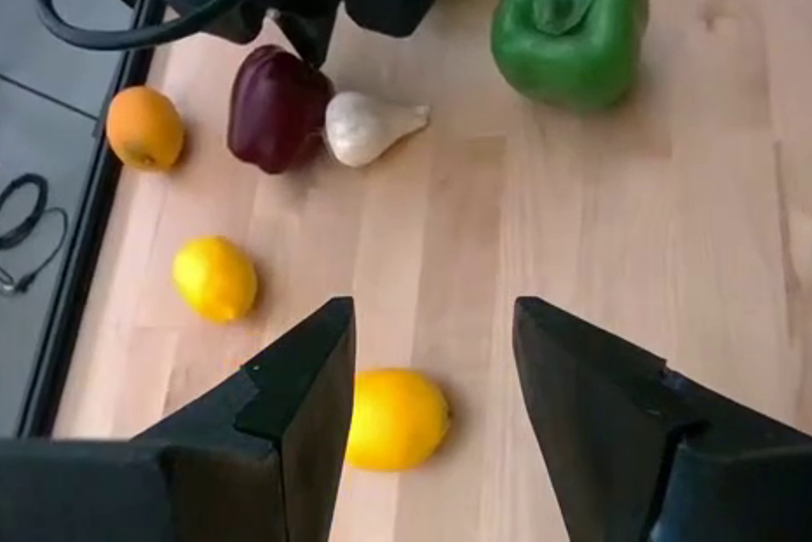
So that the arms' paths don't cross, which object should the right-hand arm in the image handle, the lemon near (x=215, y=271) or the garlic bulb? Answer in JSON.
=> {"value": "the garlic bulb"}
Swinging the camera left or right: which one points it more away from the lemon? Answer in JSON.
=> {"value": "right"}
